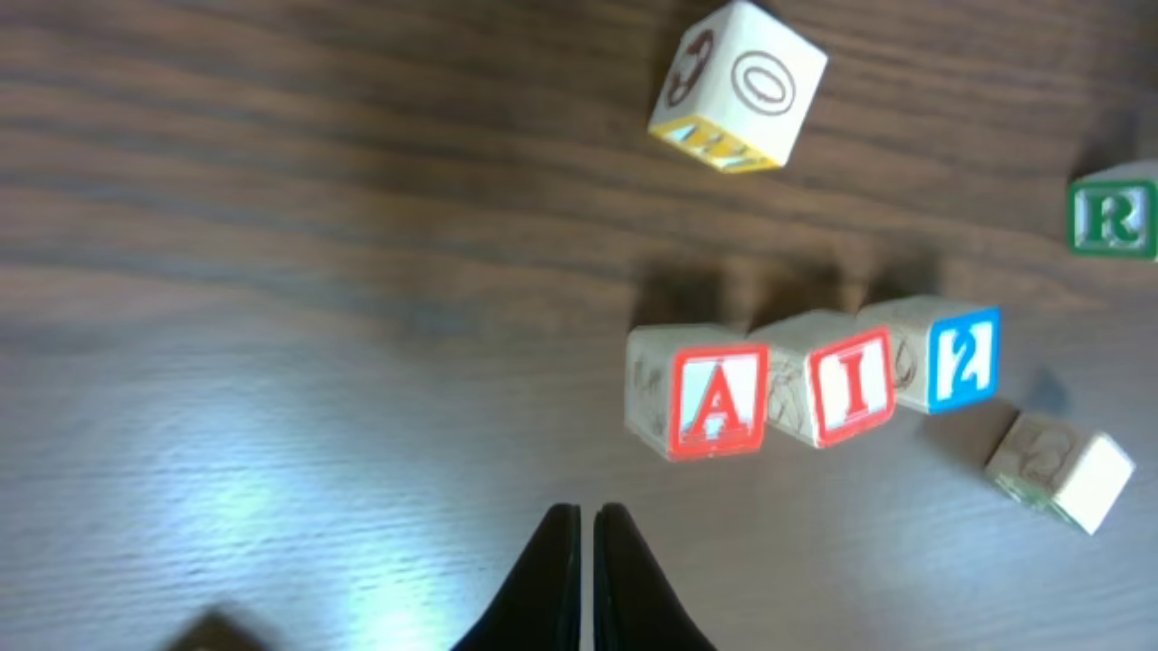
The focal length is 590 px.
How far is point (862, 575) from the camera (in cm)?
22.9
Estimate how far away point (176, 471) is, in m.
0.14
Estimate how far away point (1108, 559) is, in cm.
28.1
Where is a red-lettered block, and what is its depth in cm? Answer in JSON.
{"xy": [697, 369], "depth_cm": 15.3}
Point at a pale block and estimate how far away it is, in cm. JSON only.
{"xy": [947, 331], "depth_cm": 17.9}
